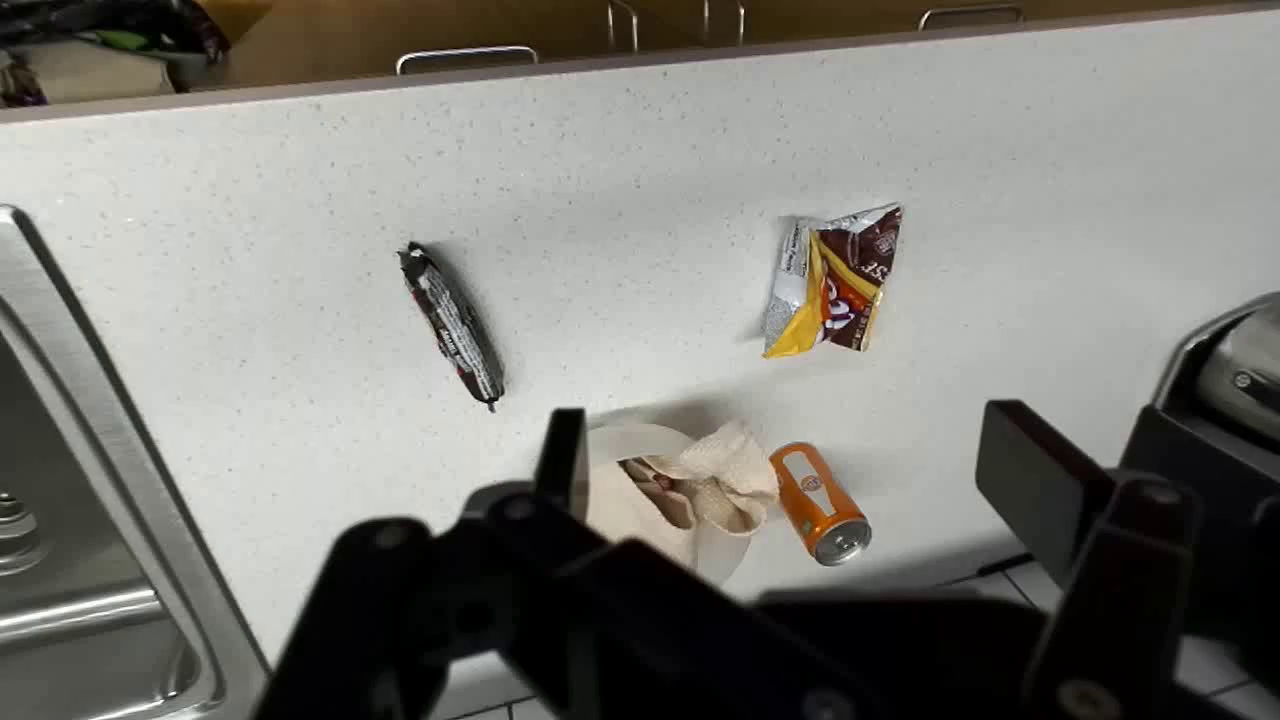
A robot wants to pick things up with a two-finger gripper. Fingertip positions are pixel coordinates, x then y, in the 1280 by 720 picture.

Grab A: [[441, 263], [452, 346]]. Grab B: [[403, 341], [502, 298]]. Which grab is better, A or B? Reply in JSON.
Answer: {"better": "B", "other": "too_narrow"}

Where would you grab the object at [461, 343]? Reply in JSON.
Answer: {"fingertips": [[421, 337], [490, 310]]}

